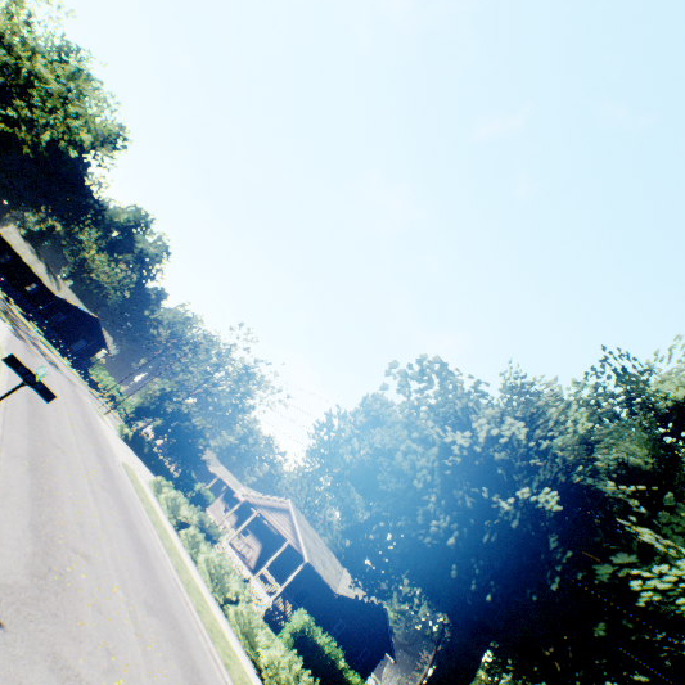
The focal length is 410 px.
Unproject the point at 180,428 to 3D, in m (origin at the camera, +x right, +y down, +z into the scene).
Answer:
(-16.54, 8.97, 41.23)

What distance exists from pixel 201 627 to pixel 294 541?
16.8m

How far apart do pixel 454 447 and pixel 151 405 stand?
3410 cm

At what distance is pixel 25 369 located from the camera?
22.3 ft

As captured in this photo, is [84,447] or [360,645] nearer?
[84,447]

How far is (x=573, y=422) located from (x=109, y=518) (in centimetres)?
2241

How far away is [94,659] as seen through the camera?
6938 mm

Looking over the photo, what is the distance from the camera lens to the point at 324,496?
77.4 meters

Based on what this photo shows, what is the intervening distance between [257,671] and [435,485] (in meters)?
9.76

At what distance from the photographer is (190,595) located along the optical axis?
15200 millimetres

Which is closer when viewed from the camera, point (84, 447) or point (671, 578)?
point (671, 578)

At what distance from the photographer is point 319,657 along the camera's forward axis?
81.2 feet

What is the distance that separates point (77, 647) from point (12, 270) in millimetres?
67489

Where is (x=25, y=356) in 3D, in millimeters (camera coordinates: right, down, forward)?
(-20784, 1038, 26483)

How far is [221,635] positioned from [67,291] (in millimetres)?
66293

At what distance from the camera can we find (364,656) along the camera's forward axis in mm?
33203

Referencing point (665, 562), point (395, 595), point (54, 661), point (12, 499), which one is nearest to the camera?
point (54, 661)

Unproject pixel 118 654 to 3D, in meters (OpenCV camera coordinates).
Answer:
(-4.45, 6.24, 7.75)

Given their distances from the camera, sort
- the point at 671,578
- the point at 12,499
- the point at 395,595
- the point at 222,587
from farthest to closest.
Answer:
the point at 395,595, the point at 222,587, the point at 671,578, the point at 12,499

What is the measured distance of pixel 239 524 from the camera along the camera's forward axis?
4019cm

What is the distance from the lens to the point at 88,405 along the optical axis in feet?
115

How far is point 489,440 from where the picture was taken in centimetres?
1482
